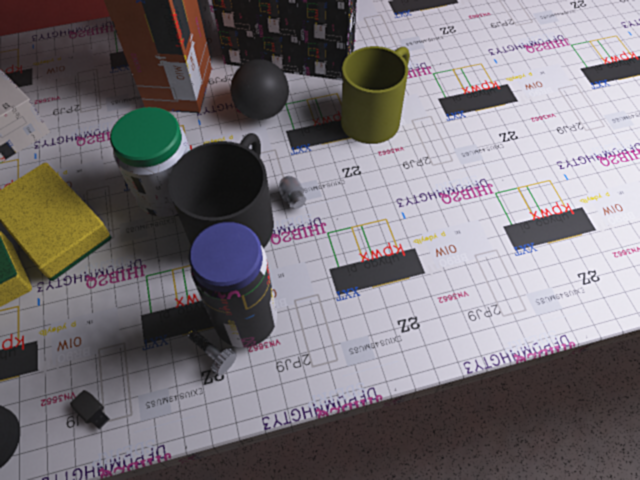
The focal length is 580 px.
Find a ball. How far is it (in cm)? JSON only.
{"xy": [259, 89], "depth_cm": 62.4}
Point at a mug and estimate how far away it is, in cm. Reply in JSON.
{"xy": [374, 107], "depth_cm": 60.6}
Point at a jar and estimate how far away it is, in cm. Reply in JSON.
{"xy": [149, 156], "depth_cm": 52.6}
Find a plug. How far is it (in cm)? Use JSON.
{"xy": [292, 191], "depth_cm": 60.1}
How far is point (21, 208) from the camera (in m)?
0.581
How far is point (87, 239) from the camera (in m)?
0.568
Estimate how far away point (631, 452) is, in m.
1.251
